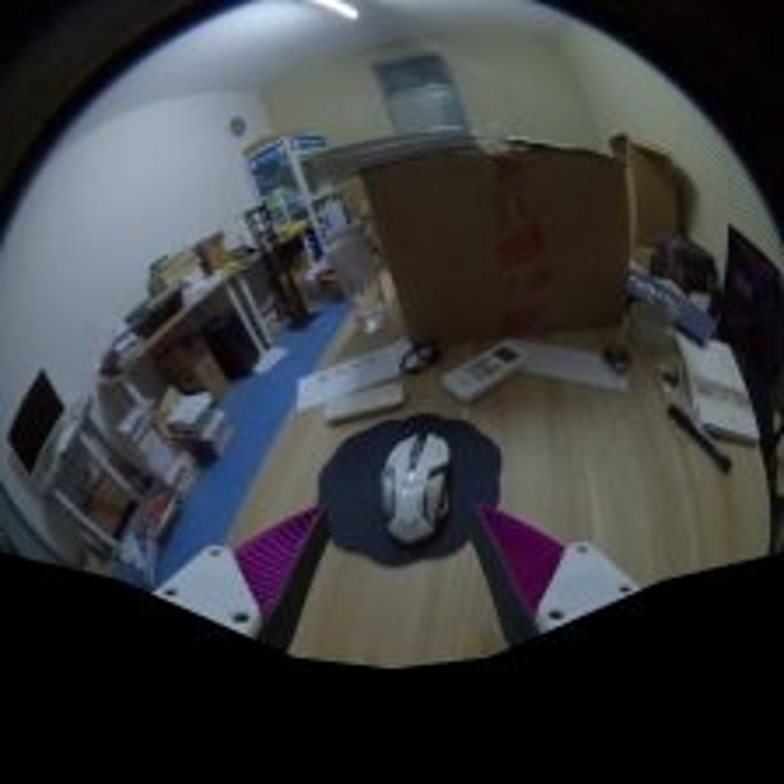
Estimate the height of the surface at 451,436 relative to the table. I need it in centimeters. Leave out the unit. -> 0.0
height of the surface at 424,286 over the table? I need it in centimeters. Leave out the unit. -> 11.5
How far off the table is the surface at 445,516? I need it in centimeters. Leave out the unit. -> 0.0
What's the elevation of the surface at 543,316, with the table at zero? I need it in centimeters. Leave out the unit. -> 3.2
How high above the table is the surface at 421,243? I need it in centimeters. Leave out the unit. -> 18.4
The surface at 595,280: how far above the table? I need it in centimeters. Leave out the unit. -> 9.5
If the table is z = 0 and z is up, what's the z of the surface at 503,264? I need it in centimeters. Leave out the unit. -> 13.3
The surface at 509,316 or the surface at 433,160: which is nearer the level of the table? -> surface at 509,316
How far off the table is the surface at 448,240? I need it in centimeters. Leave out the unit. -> 18.2
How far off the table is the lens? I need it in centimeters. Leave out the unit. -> 29.9
